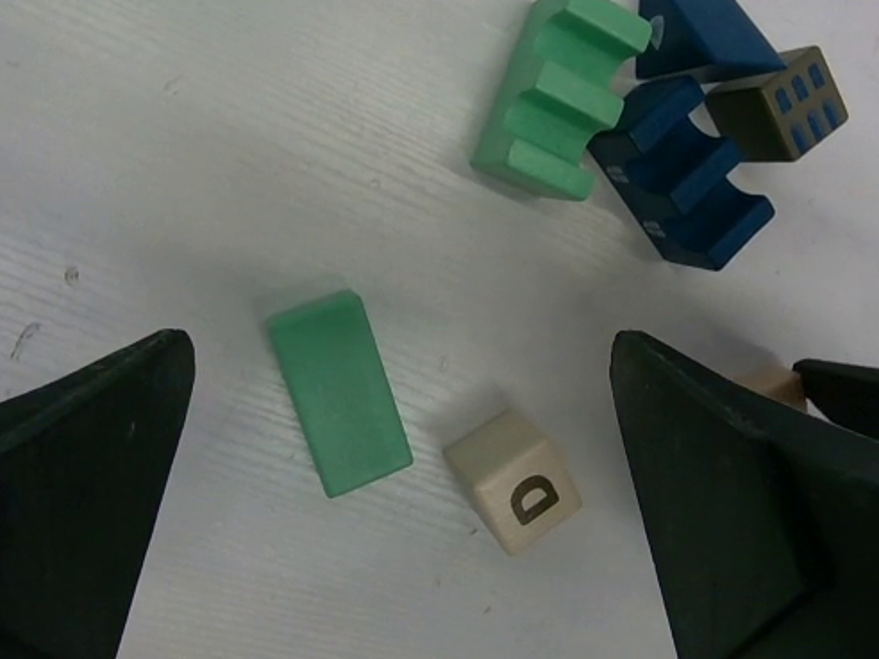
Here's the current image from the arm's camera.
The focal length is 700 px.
Which of the flat green block at pixel <338, 390> or the blue arch at pixel <681, 172> could be slid right, as the camera sees it, without getting any closer to the other?

the blue arch

Facing the camera, which way do I nudge the blue arch at pixel <681, 172> so it gets nearer the flat green block at pixel <338, 390>, my left or right?

right

Should a gripper that must stay clear of the blue wedge at pixel <708, 20> avoid moving right from the stepped green block at pixel <561, 91>, as seen by the camera?

yes

Once the image is turned upside down by a half-turn rotation, is the blue wedge at pixel <708, 20> on the right or left of the stepped green block at pixel <561, 91>?

left

